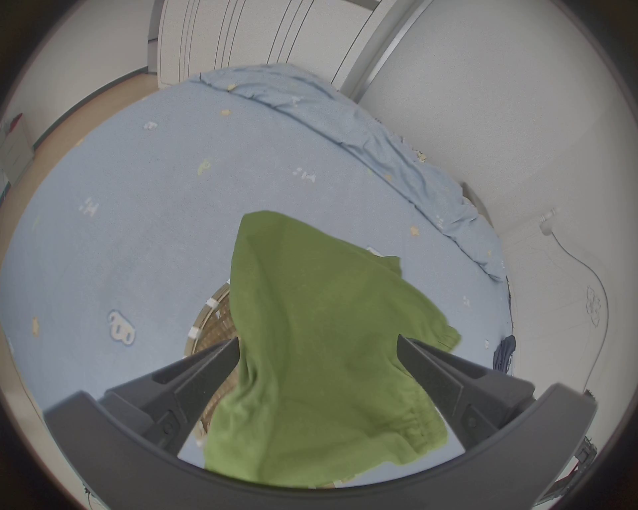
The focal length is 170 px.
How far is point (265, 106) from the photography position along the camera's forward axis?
41.8 cm

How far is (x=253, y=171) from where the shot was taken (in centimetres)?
30.1

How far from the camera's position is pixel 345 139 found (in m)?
0.443

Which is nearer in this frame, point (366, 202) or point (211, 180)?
point (211, 180)

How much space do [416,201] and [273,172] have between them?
17.39 inches

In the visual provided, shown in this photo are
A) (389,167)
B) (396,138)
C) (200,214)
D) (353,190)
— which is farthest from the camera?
(396,138)

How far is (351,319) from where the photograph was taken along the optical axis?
15.9 cm

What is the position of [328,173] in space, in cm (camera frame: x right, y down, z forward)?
(2.4, -19.2, 38.2)

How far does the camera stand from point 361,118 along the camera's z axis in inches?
18.44

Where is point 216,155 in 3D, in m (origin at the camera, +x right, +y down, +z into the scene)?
(-0.200, -0.198, 0.282)

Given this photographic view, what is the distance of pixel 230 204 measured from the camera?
0.839 feet

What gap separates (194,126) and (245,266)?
420 mm

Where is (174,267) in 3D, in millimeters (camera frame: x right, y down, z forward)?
(-191, 16, 189)

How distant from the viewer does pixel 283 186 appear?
0.313m

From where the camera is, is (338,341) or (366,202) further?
(366,202)

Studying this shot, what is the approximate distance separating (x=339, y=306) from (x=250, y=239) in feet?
0.333

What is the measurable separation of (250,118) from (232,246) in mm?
381

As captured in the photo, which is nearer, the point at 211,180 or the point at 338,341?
the point at 338,341

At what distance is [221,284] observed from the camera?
0.682ft

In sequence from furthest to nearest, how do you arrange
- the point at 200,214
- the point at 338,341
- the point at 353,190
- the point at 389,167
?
the point at 389,167 > the point at 353,190 > the point at 200,214 > the point at 338,341

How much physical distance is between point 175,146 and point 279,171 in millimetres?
230

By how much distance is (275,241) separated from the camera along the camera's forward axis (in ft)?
0.506

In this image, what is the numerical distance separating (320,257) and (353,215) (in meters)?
0.224
